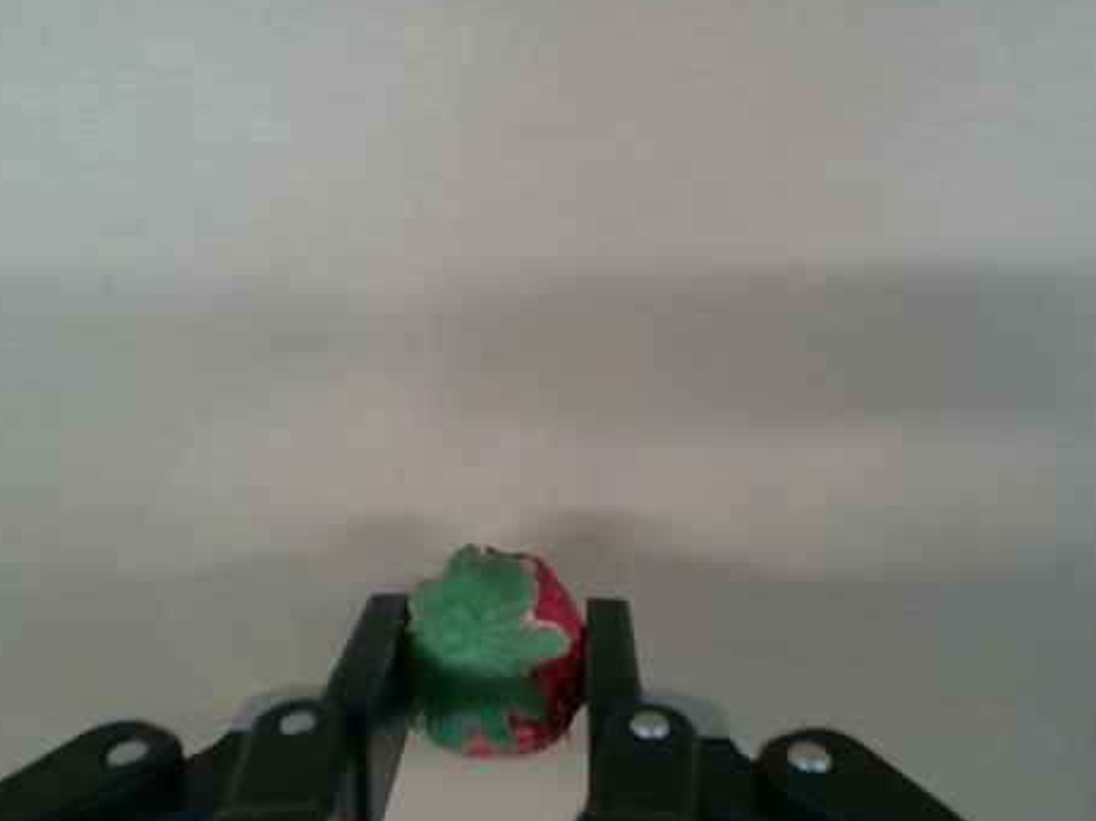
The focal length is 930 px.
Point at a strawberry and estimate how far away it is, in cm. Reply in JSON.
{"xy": [496, 625], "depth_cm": 13.7}
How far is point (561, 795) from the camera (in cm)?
19.3
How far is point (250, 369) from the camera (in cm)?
18.2
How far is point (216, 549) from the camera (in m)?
0.19
